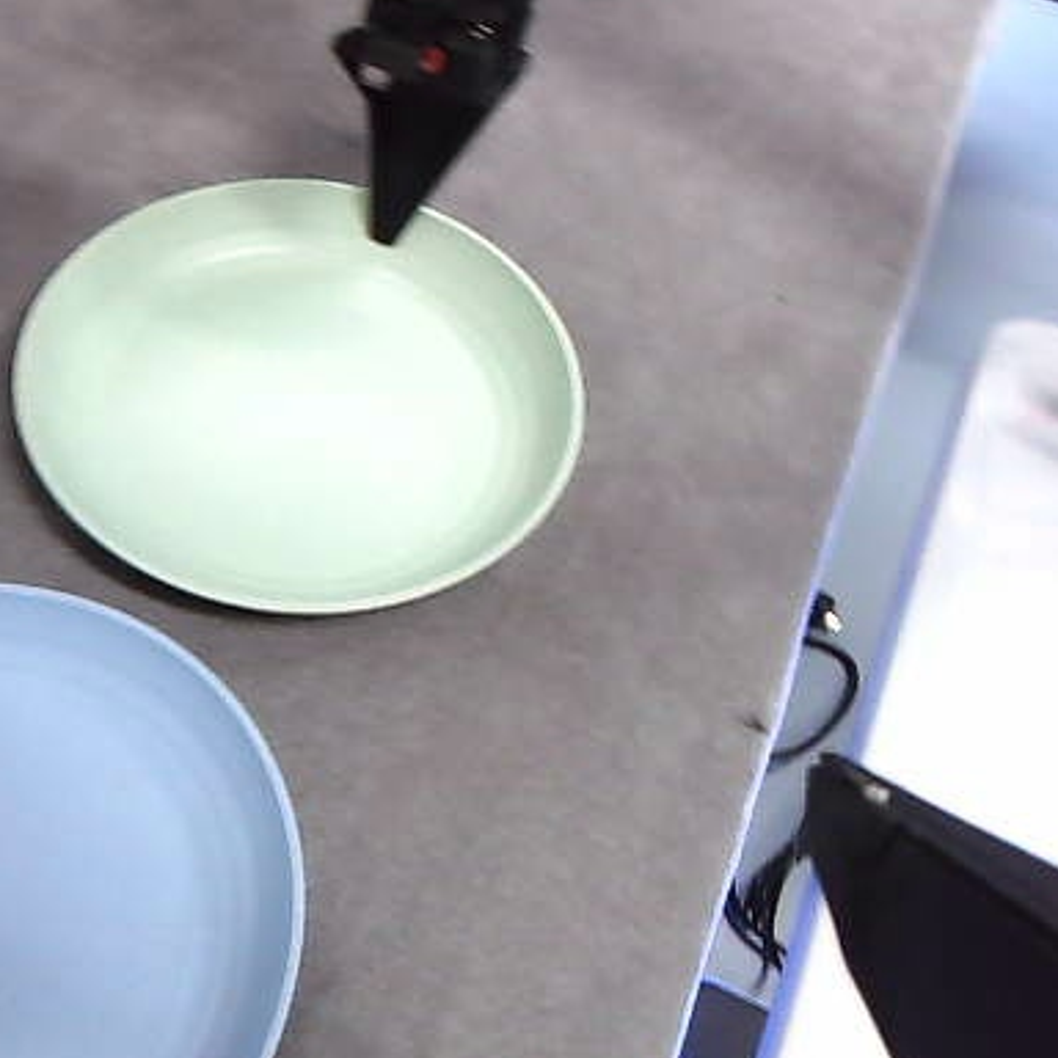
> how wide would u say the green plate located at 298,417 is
around 0.205 meters
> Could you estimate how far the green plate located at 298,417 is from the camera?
around 0.465 meters
